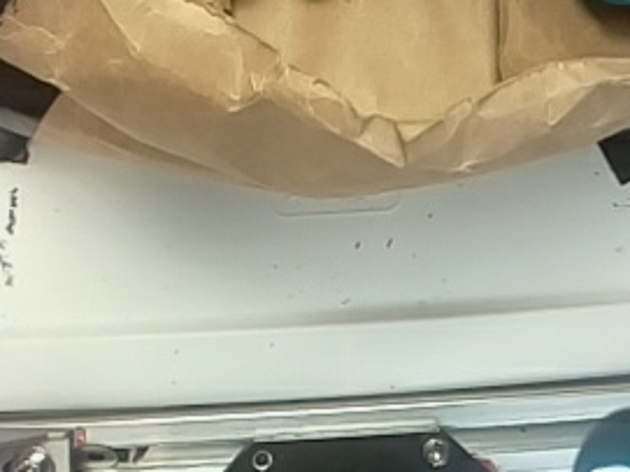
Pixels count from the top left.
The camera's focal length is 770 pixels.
- Estimate the distance that separates the point at <63, 277> and the paper bag near <247, 96>.
[A] 0.035 metres
[B] 0.151 metres
[C] 0.073 metres
- B
- For this image, determine the depth of the point at <63, 277>.
[A] 1.181 metres
[B] 0.135 metres
[C] 0.572 metres
[D] 0.277 metres
- D
- I'd like to know the distance between the point at <210, 447> and the point at <61, 315>.
[A] 0.073 metres
[B] 0.033 metres
- A
- between the point at <61, 315> and the paper bag near <247, 96> which is further from camera
[A] the paper bag near <247, 96>
[B] the point at <61, 315>
- B
- Determine whether the point at <22, 468> is positioned at a distance of less than 0.2 metres from the camera.
[A] No
[B] Yes
- A
